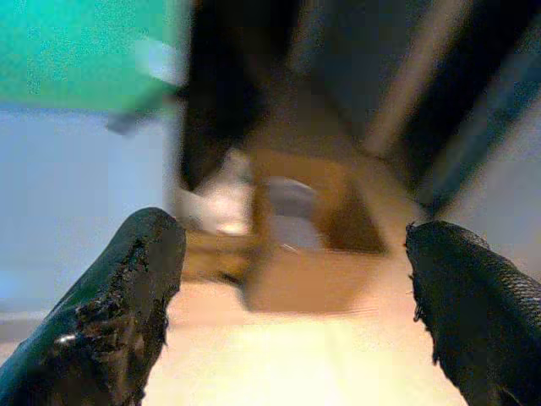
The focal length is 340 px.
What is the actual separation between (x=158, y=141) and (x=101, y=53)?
0.13m

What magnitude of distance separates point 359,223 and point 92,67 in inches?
29.00

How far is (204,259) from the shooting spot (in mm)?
882

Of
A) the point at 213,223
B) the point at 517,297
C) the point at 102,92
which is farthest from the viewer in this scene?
the point at 213,223

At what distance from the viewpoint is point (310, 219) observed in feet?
3.28

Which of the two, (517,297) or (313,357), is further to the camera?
(313,357)

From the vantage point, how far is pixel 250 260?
88.8 cm

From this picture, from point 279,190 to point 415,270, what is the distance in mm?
858

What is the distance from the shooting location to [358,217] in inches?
37.34

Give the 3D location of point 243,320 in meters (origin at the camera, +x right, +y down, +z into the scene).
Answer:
(-0.072, 0.315, 0.887)

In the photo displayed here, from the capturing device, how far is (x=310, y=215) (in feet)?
3.27

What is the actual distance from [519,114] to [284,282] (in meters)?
0.84

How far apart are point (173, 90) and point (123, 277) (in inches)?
16.40

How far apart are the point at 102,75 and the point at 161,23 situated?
0.10m

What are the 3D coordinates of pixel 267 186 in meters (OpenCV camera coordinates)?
(-0.010, -0.035, 0.960)

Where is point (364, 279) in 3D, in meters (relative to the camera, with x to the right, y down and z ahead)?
(0.233, 0.200, 0.854)

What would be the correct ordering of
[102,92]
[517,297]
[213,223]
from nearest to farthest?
[517,297]
[102,92]
[213,223]

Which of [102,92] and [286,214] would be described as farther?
[286,214]

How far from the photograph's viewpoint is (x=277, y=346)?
86.1cm

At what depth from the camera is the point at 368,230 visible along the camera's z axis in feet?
2.96

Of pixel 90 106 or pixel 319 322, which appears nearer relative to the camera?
pixel 90 106

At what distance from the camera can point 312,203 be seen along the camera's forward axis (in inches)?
39.00

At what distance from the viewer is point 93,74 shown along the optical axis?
1.344ft
